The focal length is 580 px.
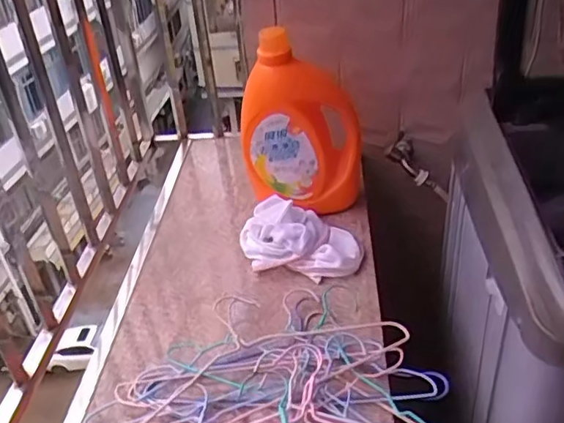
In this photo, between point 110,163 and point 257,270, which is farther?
point 110,163

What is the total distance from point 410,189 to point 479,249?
0.381 m

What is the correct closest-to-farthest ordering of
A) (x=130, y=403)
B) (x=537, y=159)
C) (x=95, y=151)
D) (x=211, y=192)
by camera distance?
1. (x=130, y=403)
2. (x=537, y=159)
3. (x=95, y=151)
4. (x=211, y=192)

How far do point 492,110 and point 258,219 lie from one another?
451mm

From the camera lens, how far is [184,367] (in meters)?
0.809

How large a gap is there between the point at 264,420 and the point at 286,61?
1.861 ft

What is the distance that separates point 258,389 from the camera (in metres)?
0.768

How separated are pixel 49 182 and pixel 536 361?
79.3 cm

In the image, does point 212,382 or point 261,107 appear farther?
point 261,107

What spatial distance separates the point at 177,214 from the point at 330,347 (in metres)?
0.529

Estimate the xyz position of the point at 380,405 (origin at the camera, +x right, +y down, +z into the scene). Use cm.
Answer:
(12.7, 25.0, 74.6)

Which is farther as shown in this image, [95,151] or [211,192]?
[211,192]

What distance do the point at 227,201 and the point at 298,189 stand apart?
20.1cm

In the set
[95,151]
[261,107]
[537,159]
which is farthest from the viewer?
[95,151]

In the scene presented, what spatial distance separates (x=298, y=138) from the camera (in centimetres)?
101.2

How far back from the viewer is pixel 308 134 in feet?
3.323

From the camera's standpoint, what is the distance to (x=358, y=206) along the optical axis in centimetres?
112.7

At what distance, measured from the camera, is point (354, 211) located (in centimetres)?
111.0

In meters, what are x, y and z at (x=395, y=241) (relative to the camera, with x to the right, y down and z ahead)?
(0.234, 0.061, 1.184)

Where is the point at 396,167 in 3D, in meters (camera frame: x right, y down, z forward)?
(0.242, -0.093, 1.217)

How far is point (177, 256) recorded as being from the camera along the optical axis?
45.19 inches

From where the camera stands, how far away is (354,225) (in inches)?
41.89

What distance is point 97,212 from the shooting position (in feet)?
3.811
